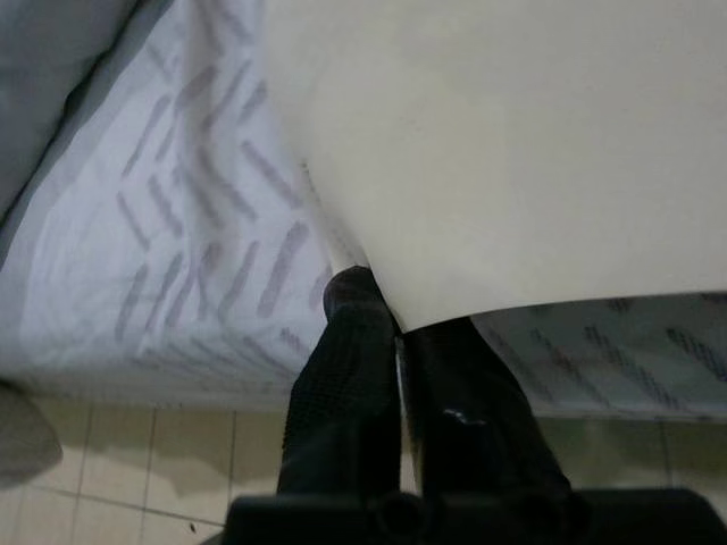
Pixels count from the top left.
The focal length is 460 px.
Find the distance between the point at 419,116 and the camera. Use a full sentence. The depth of the point at 419,116 is 3 in.
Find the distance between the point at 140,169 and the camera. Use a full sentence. The depth of the point at 140,169 is 8 in.
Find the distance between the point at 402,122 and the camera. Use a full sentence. The depth of the point at 402,122 is 3 in.
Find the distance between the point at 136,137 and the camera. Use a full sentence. The depth of the point at 136,137 is 8 in.
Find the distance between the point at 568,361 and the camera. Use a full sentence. The depth of the point at 568,361 is 4 in.
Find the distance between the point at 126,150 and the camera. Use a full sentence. The depth of the point at 126,150 is 8 in.
